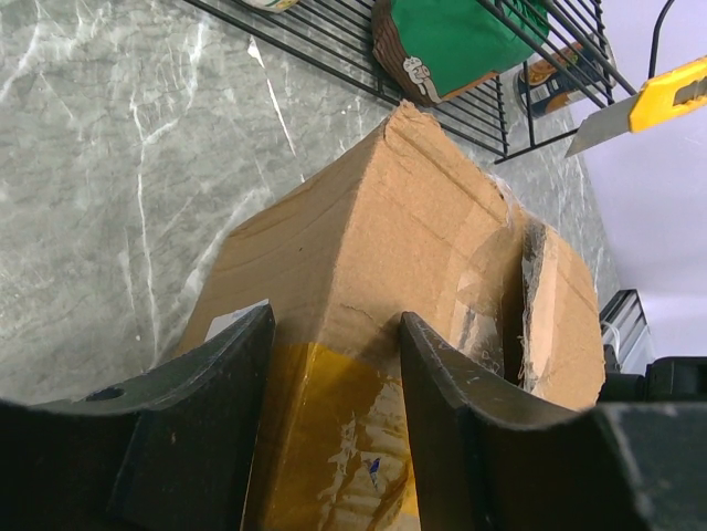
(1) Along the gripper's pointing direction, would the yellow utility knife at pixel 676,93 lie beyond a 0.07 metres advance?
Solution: Yes
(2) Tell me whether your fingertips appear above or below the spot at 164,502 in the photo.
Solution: Above
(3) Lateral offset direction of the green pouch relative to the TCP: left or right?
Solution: right
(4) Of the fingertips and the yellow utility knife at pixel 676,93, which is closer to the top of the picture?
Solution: The yellow utility knife at pixel 676,93
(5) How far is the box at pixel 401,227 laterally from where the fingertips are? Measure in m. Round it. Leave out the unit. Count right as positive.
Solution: 0.02
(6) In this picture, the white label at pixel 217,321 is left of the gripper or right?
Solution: left
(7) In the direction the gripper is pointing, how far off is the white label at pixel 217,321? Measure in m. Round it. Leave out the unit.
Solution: 0.03
